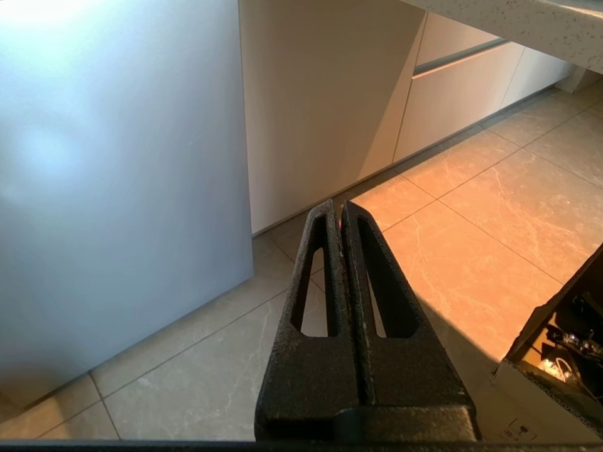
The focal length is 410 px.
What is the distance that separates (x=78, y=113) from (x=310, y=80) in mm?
535

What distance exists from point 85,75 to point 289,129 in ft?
1.70

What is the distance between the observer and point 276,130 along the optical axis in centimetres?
98.8

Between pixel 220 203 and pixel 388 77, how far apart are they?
61.7 centimetres

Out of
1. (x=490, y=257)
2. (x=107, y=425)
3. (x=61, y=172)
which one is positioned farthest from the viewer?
(x=490, y=257)

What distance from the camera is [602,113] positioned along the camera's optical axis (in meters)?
1.97

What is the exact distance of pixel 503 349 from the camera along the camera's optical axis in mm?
1035

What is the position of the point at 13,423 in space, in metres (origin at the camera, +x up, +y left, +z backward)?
(-0.437, 0.638, -0.891)

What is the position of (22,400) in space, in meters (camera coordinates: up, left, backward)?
(-0.376, 0.601, -0.868)

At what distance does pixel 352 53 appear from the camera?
3.284 ft

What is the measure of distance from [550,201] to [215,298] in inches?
48.29

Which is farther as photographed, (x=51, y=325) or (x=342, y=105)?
(x=342, y=105)

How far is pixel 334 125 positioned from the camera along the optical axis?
1114 mm

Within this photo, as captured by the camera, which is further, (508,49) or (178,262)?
(508,49)

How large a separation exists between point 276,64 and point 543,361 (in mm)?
954

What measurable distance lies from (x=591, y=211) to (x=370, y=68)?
98.9 centimetres

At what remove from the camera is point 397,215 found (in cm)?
139.7

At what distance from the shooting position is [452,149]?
170.1 centimetres

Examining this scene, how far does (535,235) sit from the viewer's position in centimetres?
133.2

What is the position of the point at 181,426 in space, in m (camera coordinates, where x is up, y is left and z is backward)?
(-0.439, 0.263, -0.885)

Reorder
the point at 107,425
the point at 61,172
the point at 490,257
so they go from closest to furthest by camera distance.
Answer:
1. the point at 61,172
2. the point at 107,425
3. the point at 490,257

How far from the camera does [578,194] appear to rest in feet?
4.90
